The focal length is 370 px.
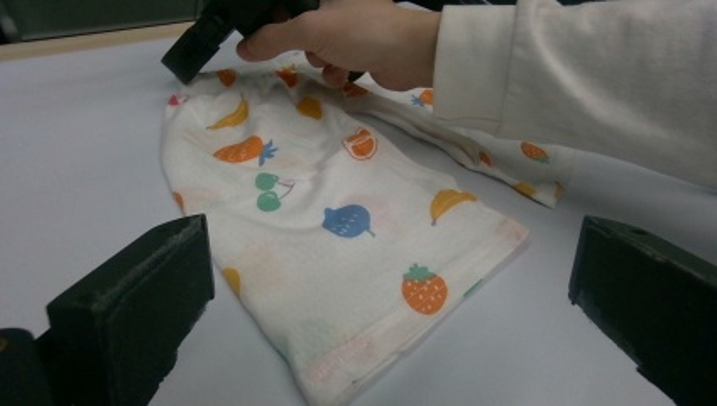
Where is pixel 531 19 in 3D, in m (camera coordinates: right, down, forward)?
(0.098, -0.104, 0.207)

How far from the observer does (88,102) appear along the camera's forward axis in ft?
0.898

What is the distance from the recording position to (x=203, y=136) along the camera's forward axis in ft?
0.844

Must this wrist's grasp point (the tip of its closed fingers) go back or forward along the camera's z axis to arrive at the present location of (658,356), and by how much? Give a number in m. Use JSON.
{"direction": "back", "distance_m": 0.046}

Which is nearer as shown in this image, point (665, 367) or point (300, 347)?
point (665, 367)

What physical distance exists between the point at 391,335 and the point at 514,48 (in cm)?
17.2

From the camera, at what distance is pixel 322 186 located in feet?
0.752

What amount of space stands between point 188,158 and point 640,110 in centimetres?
26.7

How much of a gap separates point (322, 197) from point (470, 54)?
12.5 centimetres

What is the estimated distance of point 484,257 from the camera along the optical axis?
0.207 m

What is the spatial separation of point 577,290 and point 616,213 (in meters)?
0.224

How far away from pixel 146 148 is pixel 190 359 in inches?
6.19

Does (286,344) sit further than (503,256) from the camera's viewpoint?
No

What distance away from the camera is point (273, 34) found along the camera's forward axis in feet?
0.826

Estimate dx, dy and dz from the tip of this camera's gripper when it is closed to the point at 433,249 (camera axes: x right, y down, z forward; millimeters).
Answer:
(33, 19, 96)

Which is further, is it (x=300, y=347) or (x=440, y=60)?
(x=440, y=60)

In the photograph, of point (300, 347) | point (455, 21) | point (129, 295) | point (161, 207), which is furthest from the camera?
point (455, 21)

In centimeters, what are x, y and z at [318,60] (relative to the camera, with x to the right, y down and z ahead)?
(-3.0, -10.8, 27.5)

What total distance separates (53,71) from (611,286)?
396mm

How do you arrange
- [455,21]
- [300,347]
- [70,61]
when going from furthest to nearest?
1. [70,61]
2. [455,21]
3. [300,347]

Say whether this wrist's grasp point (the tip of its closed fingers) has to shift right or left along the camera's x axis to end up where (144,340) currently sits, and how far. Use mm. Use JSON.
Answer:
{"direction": "left", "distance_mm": 45}

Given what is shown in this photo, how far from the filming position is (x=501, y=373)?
162 mm

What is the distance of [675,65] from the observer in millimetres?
186

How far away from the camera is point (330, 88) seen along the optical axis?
0.312 m

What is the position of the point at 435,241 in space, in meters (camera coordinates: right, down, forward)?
(0.045, 0.022, 0.214)

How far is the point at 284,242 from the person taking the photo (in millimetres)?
195

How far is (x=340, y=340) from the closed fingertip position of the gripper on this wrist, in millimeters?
71
